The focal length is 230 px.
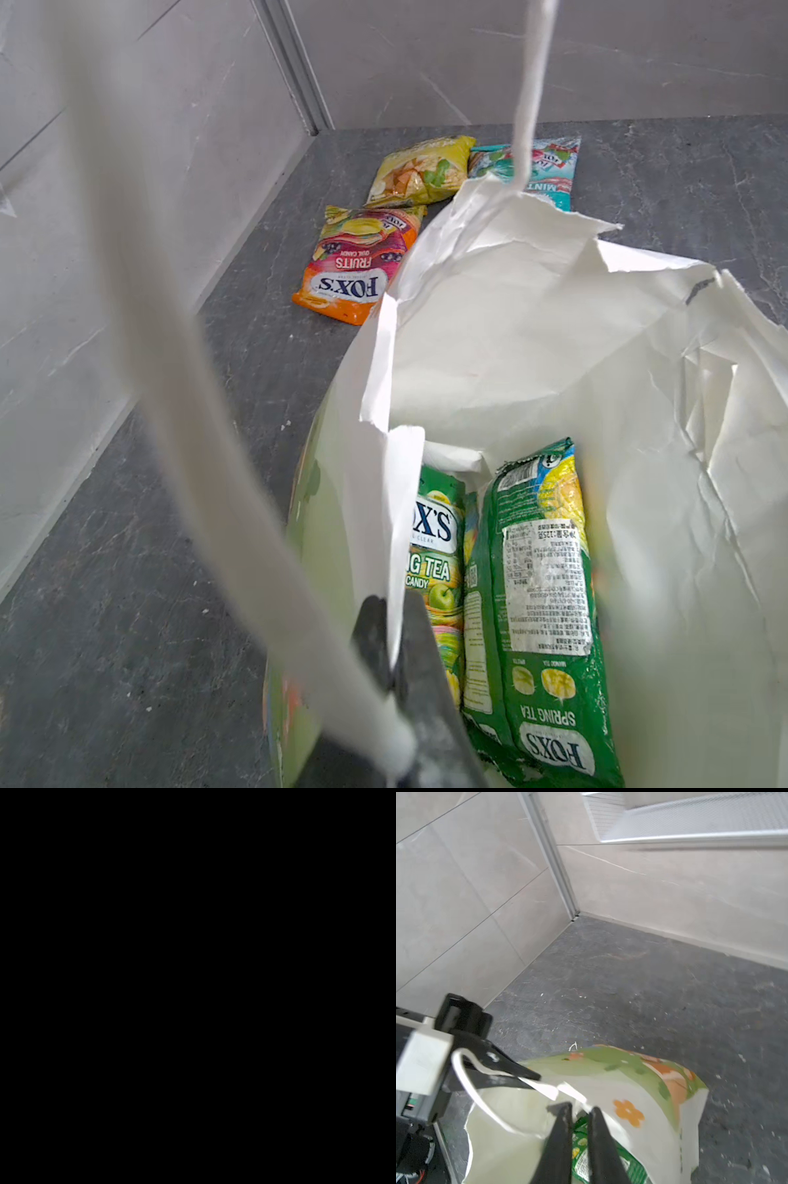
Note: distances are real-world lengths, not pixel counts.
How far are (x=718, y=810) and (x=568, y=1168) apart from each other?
47.6cm

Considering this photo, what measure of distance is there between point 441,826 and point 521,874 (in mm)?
239

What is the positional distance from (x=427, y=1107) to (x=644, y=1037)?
1.320ft

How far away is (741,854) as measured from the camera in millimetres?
443

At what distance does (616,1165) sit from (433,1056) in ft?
0.383

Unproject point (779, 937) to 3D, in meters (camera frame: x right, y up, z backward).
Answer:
(0.380, 0.098, -0.496)

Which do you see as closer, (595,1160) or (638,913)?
(595,1160)

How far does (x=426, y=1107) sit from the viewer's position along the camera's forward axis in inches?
6.97

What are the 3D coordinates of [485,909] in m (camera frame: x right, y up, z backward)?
(-0.334, 0.230, -0.709)

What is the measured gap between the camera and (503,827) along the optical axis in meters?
0.668

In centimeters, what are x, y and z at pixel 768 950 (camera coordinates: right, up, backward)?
(38.1, 7.7, -52.7)

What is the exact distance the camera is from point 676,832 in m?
0.374

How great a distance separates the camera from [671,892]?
0.596m

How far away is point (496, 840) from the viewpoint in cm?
66.6

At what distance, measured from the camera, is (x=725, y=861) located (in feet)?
1.530

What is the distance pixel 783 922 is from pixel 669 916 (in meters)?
0.246

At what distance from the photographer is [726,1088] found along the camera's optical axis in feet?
1.324

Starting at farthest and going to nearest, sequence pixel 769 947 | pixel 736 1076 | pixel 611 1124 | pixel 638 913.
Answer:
pixel 638 913 > pixel 769 947 > pixel 736 1076 > pixel 611 1124

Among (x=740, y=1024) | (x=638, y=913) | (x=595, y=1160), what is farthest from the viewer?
(x=638, y=913)

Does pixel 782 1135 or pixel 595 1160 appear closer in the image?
pixel 595 1160

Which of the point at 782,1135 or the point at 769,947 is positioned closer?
the point at 782,1135

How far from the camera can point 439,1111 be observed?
7.48 inches

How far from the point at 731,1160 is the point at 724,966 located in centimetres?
35.4
